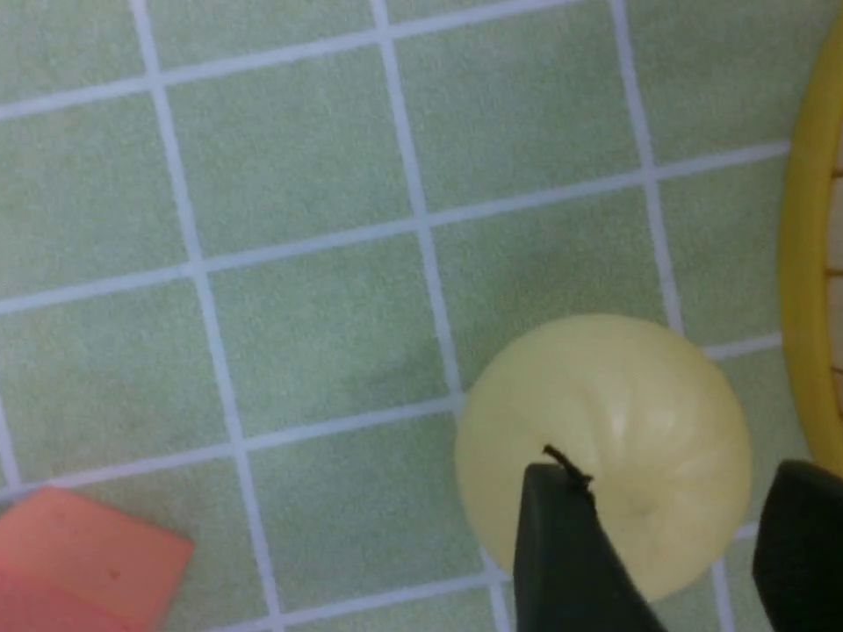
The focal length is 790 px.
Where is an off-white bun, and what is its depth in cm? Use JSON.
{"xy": [599, 387], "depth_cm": 13.7}
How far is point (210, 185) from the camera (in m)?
0.17
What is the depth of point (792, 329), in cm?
16.6
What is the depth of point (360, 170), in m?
0.17
